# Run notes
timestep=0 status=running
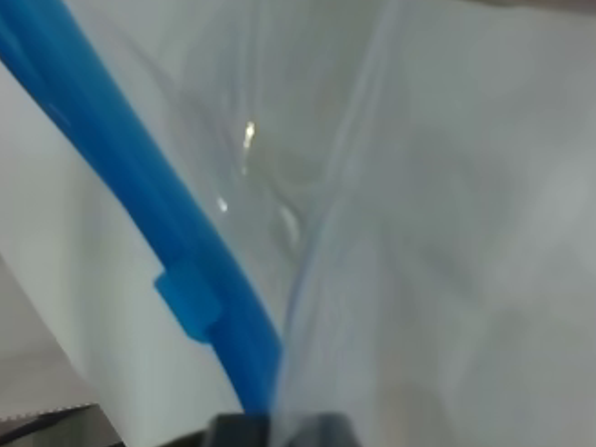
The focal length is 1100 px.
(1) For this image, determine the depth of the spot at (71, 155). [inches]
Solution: 25.7
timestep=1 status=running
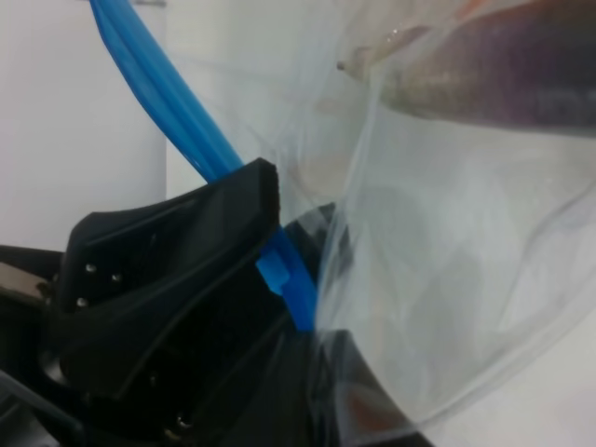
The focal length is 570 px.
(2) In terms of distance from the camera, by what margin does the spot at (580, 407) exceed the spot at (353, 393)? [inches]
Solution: 6.0
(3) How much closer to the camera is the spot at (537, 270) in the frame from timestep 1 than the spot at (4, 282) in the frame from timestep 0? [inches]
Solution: 45.4
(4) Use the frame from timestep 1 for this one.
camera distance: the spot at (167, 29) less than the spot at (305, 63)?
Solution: no
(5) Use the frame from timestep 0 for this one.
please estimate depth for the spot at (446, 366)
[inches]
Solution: 14.1
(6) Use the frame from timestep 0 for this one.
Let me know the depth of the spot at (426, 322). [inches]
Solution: 14.3
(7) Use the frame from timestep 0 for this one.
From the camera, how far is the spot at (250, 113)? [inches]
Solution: 17.7
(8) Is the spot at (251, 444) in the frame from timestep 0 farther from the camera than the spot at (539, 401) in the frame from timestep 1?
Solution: no
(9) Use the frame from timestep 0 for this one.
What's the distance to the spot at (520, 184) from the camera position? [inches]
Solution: 12.5
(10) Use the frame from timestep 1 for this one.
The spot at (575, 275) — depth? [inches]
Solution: 9.0
